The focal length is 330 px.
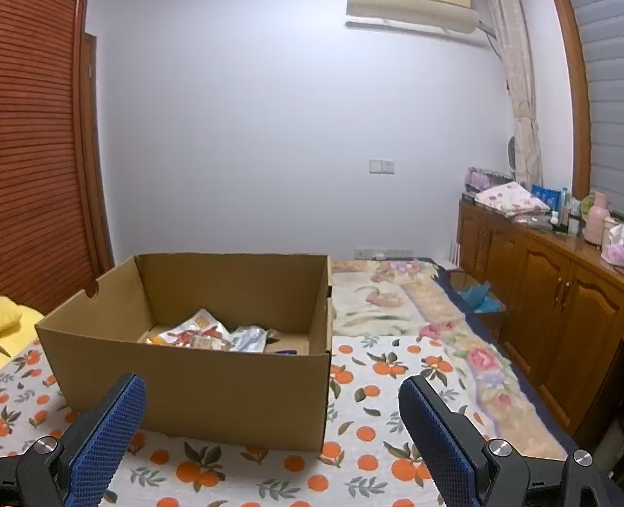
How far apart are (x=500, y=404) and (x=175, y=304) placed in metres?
0.761

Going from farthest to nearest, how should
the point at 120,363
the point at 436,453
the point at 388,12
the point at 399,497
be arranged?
1. the point at 388,12
2. the point at 120,363
3. the point at 399,497
4. the point at 436,453

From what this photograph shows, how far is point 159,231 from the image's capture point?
2177 mm

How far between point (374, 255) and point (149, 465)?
84.02 inches

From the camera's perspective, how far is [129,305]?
0.433m

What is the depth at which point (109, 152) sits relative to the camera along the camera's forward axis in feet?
6.476

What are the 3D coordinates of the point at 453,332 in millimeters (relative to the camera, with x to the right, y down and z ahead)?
(465, 243, 991)

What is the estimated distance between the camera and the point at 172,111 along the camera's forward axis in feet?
6.314

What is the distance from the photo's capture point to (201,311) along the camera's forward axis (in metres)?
0.481

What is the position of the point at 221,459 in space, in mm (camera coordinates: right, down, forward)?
(-81, 194, 263)

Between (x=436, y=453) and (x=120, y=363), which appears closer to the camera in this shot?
(x=436, y=453)

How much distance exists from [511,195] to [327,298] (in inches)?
70.09

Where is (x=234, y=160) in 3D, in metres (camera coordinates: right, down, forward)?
(-0.486, -0.609, 2.055)

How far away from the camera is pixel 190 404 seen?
0.860ft

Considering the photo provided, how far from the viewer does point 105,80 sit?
71.14 inches

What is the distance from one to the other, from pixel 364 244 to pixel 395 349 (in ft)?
6.051

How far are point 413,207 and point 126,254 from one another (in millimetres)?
2093

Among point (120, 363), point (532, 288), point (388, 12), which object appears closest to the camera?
point (120, 363)

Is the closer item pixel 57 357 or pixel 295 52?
pixel 57 357

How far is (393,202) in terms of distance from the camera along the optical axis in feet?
7.148

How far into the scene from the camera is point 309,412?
25.8cm

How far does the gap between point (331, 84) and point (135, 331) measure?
1947 mm

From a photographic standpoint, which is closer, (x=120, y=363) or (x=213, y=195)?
(x=120, y=363)
